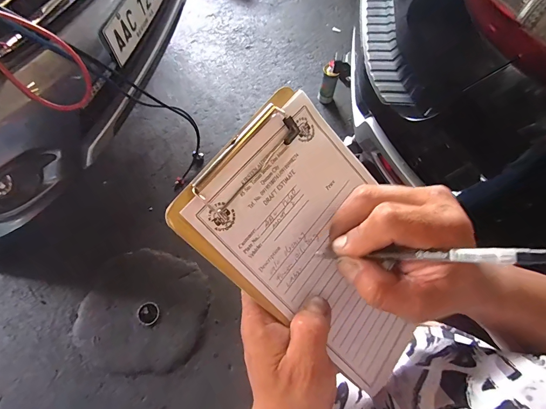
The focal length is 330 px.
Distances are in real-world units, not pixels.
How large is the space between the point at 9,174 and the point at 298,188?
1002 mm

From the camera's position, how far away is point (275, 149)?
24.6 centimetres

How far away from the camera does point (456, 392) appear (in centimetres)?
23.3

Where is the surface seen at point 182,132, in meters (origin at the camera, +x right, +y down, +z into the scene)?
(-0.511, -0.405, 1.811)

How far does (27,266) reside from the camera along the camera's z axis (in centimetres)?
143.3

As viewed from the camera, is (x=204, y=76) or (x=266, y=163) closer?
(x=266, y=163)

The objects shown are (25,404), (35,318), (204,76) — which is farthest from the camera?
(204,76)

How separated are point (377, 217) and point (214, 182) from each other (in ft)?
0.35

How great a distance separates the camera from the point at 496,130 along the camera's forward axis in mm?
849

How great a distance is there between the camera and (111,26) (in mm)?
989

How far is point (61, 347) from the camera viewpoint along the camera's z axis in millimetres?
1332

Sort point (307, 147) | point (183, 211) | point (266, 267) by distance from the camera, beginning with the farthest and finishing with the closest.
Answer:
1. point (307, 147)
2. point (266, 267)
3. point (183, 211)

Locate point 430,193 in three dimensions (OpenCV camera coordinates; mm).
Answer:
(104, -7, 217)

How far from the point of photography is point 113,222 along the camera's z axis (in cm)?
159.9

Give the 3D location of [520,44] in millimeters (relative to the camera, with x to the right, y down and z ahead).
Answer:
(414, -268, 554)

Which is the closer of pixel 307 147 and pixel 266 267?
pixel 266 267

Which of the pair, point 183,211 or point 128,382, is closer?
point 183,211

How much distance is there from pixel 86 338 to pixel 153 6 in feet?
4.39

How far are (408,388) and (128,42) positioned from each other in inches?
47.35

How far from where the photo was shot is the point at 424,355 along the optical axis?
0.28 meters

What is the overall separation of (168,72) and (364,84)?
57.48 inches

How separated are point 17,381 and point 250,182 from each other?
161.3cm

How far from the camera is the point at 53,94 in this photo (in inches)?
34.53
